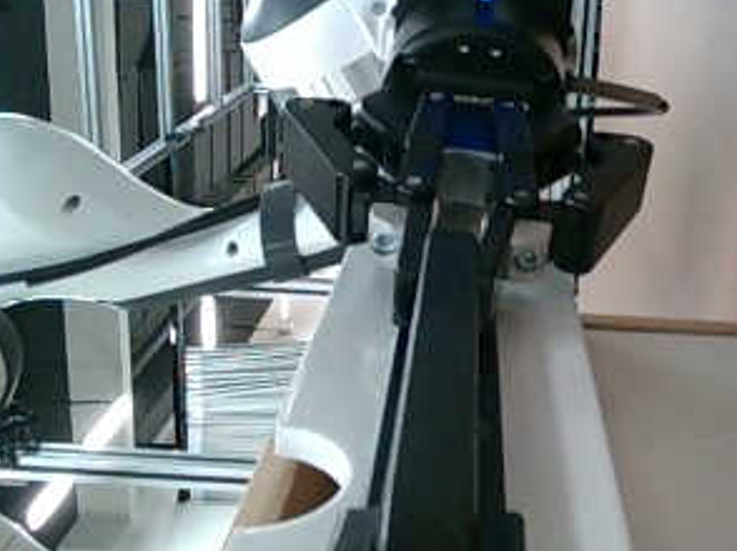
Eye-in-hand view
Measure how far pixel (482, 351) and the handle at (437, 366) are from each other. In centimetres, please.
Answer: About 5.4 centimetres.
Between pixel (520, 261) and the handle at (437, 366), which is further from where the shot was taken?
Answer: Pixel (520, 261).
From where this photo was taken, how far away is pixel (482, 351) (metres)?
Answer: About 0.233 metres.
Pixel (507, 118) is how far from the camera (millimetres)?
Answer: About 299 millimetres.
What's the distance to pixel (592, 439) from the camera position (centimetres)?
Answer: About 20.1 centimetres.
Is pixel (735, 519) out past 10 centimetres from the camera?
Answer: Yes.
